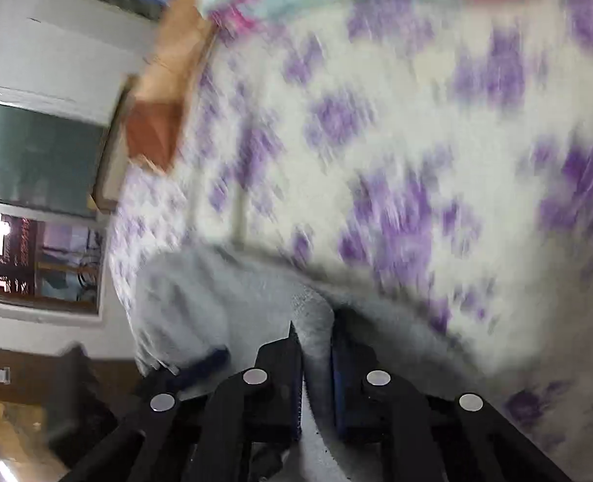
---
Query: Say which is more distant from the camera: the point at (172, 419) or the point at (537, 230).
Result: the point at (537, 230)
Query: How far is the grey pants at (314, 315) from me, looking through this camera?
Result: 11.2 centimetres
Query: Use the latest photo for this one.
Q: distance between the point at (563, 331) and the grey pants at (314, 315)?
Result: 10.0 centimetres
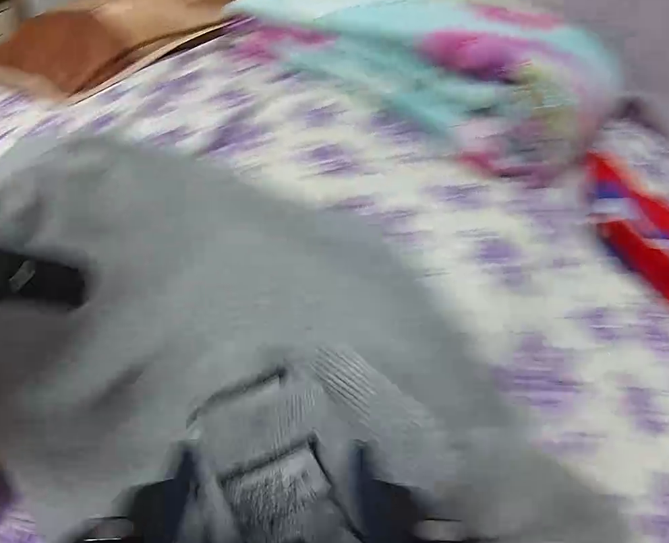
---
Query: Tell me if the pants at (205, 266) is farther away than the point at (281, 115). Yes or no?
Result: no
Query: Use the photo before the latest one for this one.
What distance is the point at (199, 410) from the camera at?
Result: 7.3 centimetres
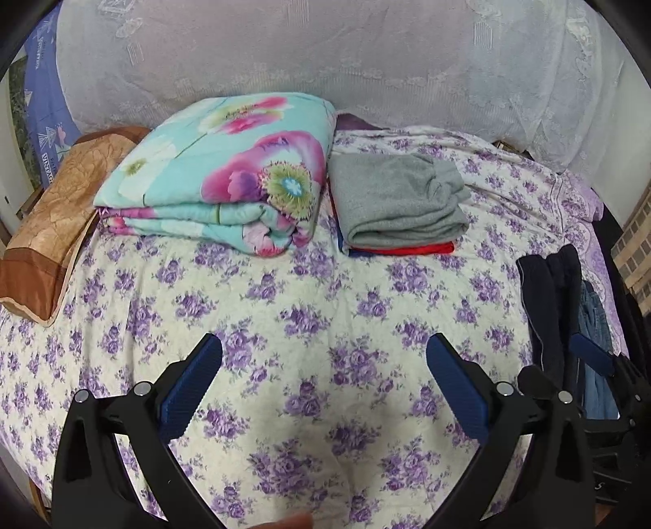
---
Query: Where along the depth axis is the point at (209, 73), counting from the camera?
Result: 45.7 centimetres
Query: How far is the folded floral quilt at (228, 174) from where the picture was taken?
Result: 32.0 centimetres
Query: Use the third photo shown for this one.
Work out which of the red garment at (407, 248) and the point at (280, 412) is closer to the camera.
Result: the point at (280, 412)
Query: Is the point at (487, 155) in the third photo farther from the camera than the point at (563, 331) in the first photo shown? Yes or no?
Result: yes
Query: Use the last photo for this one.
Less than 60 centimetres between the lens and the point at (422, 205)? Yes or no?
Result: yes
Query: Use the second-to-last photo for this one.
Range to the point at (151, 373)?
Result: 18.2 centimetres
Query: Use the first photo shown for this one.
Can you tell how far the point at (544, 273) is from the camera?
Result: 8.5 centimetres
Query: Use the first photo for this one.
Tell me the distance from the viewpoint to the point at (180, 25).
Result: 40.1 centimetres
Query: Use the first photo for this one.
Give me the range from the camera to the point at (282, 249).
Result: 21.6 centimetres
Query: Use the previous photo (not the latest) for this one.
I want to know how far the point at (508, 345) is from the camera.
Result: 24.2 centimetres
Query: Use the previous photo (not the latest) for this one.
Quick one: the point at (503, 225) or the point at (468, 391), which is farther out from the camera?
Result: the point at (503, 225)
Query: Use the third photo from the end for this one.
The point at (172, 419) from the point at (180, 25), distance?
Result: 57.1 centimetres
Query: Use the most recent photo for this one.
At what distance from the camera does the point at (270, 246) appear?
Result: 35.7 centimetres
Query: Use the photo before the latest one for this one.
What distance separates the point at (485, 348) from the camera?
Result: 23.5 centimetres
